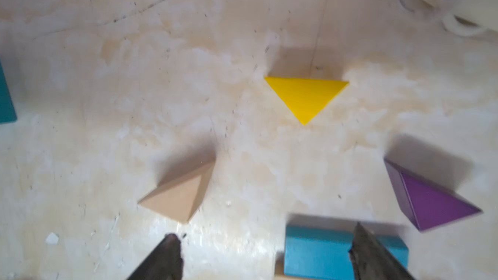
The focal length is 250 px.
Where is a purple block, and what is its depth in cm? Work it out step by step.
Pixel: (432, 206)
Endpoints: (413, 224), (434, 183)
Apparent size = sqrt((434 - 413)**2 + (224 - 183)**2) = 46 px
Actual size ~ 2.9 cm
Distance from the camera = focal length * actual size / apparent size = 250 * 2.9 / 46 = 15.8 cm
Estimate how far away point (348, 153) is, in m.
0.197
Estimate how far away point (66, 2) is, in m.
0.209
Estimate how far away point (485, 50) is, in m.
0.184
